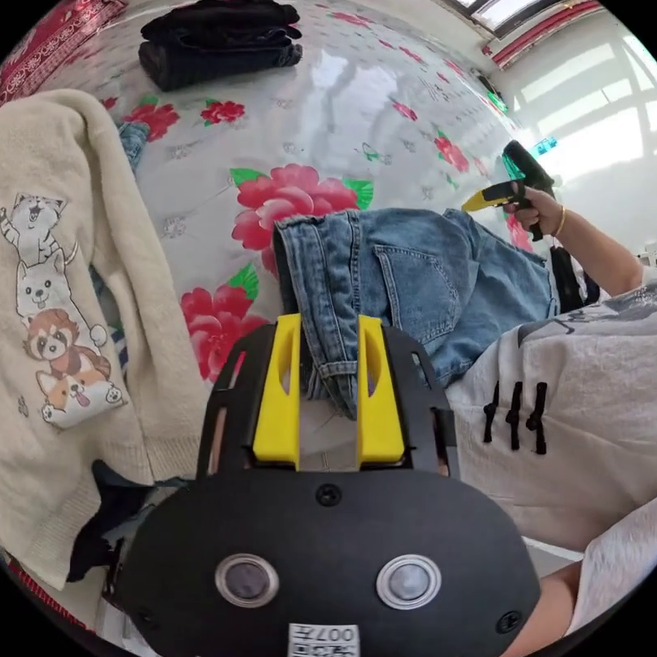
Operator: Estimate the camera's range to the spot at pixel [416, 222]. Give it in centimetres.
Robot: 32.8 centimetres
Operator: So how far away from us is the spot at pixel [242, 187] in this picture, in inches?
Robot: 10.9 inches
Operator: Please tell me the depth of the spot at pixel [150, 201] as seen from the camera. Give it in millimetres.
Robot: 231 millimetres
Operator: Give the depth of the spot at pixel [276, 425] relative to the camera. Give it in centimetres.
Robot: 6.9 centimetres
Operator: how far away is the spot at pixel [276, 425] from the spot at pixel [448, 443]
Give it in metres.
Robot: 0.057 metres
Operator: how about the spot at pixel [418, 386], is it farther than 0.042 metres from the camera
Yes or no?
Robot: Yes
